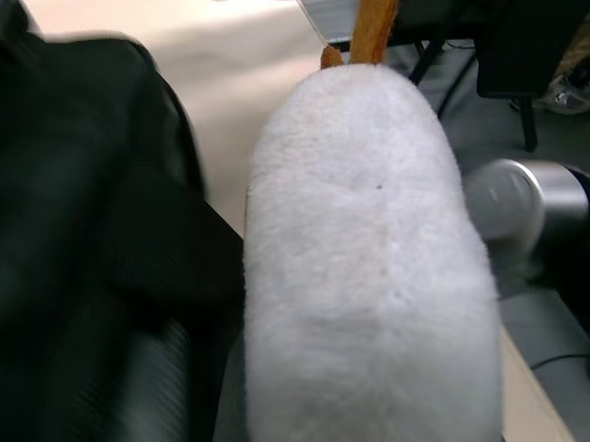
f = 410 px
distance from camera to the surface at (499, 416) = 79 millimeters
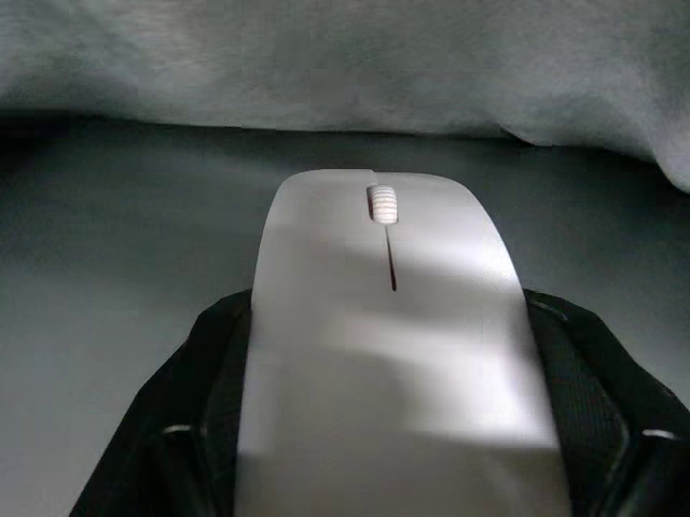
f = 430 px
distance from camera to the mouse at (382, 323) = 82 millimeters
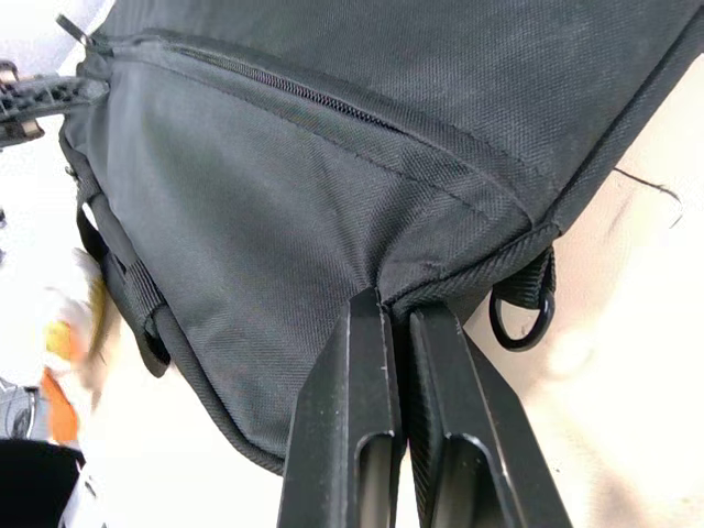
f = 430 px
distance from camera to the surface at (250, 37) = 165 millimeters
